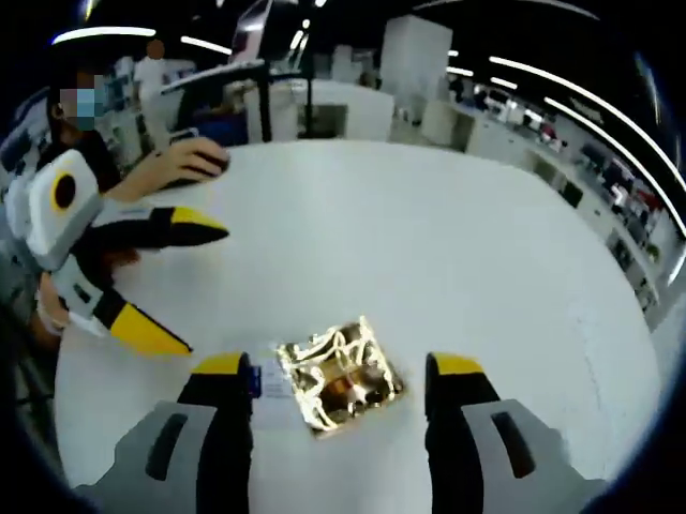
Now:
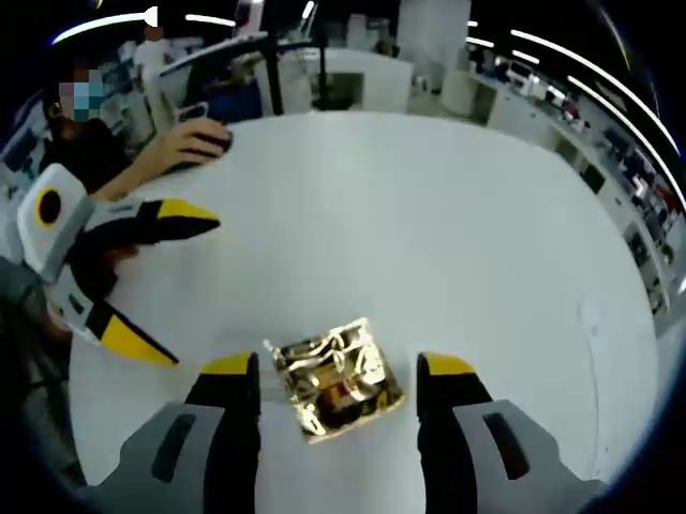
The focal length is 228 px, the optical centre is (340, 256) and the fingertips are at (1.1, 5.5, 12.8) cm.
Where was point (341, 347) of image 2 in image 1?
[342, 343]
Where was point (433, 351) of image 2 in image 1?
[441, 351]
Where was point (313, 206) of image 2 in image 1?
[310, 220]
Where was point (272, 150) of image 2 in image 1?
[269, 171]
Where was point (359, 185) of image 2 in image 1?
[351, 203]
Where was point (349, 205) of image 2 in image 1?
[343, 219]
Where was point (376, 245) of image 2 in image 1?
[370, 254]
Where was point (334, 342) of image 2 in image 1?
[336, 338]
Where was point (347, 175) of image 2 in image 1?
[340, 194]
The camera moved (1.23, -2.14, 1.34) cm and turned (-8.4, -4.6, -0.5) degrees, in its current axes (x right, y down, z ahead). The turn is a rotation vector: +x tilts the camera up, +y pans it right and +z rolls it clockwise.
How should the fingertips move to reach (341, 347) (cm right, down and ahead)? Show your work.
Same point in image 1: (342, 343)
Lens distortion: small
With the camera's turn undone = (342, 343) rotated by (8.4, 4.6, 0.5) degrees = (359, 307)
Shift in y = 307 - 347 = -40 px
Pixels from centre = 307 - 256 = 51 px
Depth = (focal length * move down - pixels from centre * move ahead) / shift = (228 * (-2.14) - 51 * 1.34) / (-40) = (-487.92 - 68.34) / (-40) = -556.26 / (-40) = 13.9 cm
Right of the camera ~ 0.0 cm
Down from the camera ~ 5.8 cm
Offset = (right, down, depth) - fingertips = (0.0, 5.8, 13.9) - (1.1, 5.5, 12.8) = (-1.1, 0.3, 1.1) cm
Would the fingertips close on that exact spot? maybe
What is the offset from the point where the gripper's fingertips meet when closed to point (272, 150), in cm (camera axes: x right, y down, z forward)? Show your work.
Same point in image 1: (269, 171)
Lens distortion: too large to triangulate
Depth by eye ~ 27.1 cm
Right of the camera ~ -9.1 cm
Down from the camera ~ -14.2 cm
Offset = (right, down, depth) - fingertips = (-9.1, -14.2, 27.1) - (1.1, 5.5, 12.8) = (-10.2, -19.7, 14.3) cm
Would the fingertips close on that exact spot? no
